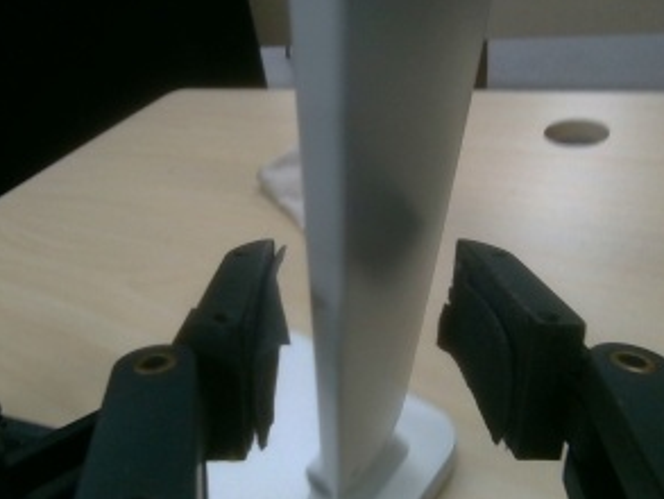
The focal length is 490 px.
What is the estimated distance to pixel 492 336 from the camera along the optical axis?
83 mm

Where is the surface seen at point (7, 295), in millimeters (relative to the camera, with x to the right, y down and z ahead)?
(-258, 37, 384)

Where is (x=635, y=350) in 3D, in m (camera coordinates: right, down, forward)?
(0.042, 0.014, 0.070)

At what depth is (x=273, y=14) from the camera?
1871 mm

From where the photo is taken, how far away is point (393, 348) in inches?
5.88

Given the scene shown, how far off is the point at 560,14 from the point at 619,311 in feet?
4.818

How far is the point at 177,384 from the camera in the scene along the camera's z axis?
0.201 feet

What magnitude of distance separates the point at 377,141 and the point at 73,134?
102.9 cm

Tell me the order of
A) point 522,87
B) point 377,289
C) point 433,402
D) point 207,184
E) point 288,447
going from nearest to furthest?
point 377,289 → point 288,447 → point 433,402 → point 207,184 → point 522,87

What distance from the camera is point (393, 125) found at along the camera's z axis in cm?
9.2

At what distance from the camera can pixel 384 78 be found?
0.273 ft

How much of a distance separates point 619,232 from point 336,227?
285mm

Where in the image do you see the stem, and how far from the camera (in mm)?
(386,200), 104 mm

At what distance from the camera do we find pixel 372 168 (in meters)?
0.094

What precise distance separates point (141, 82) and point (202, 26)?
243mm

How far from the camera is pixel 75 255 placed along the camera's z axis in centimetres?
41.2

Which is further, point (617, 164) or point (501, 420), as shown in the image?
point (617, 164)
